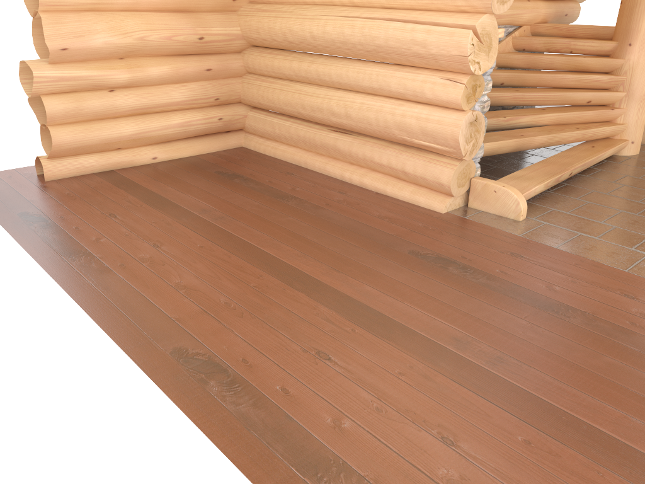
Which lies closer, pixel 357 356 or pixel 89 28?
pixel 357 356

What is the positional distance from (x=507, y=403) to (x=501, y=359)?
0.35 m

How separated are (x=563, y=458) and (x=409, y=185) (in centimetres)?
323

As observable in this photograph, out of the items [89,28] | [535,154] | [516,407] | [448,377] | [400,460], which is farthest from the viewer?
[535,154]

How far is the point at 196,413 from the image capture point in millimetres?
2521

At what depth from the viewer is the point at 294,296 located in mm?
3512

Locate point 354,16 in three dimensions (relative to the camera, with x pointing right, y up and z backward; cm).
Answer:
(29, 206, -510)

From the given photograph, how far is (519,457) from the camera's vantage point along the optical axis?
2.31 m

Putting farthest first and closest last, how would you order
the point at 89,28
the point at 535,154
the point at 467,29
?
the point at 535,154
the point at 89,28
the point at 467,29

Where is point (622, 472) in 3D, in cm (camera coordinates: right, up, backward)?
(120, -93, -224)

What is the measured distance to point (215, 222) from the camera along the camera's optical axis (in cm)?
463

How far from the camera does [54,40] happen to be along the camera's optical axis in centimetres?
512

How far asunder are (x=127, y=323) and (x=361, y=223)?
2.14 metres

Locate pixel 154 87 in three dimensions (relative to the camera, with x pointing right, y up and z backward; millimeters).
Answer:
(-1808, 1658, -6015)

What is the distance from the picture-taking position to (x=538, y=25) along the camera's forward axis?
7.15m

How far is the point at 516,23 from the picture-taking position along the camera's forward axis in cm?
690

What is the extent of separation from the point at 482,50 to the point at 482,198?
1.25m

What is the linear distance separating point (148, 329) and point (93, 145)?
3.26m

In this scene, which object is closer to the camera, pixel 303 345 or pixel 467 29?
pixel 303 345

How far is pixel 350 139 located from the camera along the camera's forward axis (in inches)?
223

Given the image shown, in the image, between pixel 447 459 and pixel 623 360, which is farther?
pixel 623 360

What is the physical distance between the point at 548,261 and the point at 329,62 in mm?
2916

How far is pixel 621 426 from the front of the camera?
2488 mm
